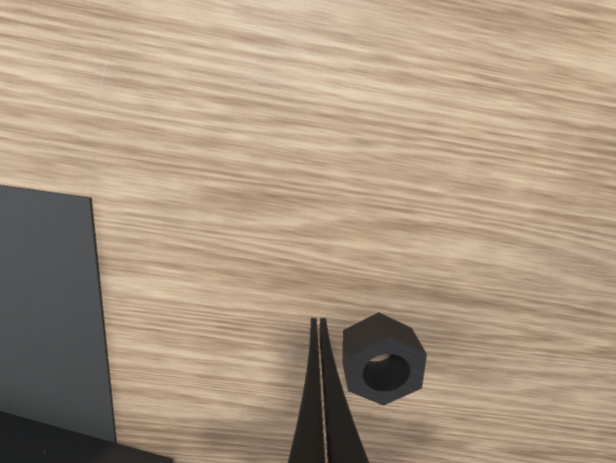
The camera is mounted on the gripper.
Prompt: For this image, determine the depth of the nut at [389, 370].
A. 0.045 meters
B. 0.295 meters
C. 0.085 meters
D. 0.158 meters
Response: D

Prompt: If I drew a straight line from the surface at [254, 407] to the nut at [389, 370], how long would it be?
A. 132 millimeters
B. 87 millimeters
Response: B

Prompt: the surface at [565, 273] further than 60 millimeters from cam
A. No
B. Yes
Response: B

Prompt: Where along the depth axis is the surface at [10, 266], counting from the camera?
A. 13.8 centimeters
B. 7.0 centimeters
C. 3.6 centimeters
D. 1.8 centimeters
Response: A

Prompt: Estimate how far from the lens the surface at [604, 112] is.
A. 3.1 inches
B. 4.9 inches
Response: B

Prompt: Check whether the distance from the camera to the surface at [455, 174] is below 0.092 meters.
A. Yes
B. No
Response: B

